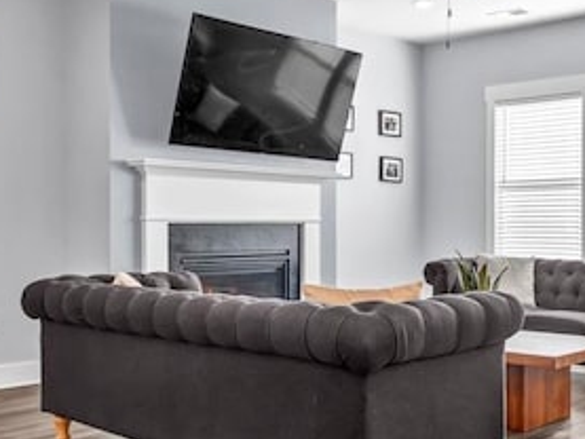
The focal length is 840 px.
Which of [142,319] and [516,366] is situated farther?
[516,366]

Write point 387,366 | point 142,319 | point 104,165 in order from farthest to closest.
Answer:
point 104,165 → point 142,319 → point 387,366

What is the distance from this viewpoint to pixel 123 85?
543cm

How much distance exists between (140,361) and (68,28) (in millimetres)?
3079

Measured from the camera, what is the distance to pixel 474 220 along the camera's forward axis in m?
7.70

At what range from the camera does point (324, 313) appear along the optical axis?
2591 mm

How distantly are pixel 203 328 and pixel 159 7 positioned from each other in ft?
10.4

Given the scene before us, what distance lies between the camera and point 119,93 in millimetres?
5414

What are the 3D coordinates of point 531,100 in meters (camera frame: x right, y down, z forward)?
(2.10, -1.05, 7.21)

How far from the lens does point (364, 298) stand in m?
3.48

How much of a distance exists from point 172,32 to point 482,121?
321cm

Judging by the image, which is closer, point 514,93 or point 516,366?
point 516,366

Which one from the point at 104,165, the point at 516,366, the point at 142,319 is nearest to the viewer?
the point at 142,319

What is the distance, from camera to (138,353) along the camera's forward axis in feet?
11.1

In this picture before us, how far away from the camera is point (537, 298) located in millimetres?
5737

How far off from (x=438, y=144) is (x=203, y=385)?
5.37 m

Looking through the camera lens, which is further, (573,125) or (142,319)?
(573,125)

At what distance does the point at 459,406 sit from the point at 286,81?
3.59m

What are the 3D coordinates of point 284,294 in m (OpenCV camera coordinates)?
(-0.05, 0.56, 6.34)

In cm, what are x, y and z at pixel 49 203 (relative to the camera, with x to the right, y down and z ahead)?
(-153, -10, 566)

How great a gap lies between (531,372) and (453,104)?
168 inches

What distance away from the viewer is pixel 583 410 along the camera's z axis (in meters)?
4.40

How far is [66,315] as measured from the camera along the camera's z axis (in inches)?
146
